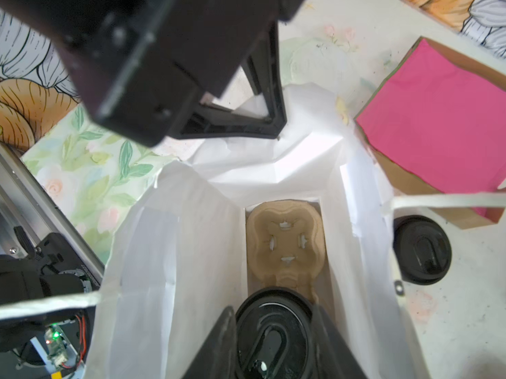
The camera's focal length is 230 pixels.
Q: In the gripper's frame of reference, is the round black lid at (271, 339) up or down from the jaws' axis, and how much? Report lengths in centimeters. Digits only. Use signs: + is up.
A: -11.4
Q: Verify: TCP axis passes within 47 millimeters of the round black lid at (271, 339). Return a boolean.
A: False
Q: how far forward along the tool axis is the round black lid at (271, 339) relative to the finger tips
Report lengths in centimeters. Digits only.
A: 6.0
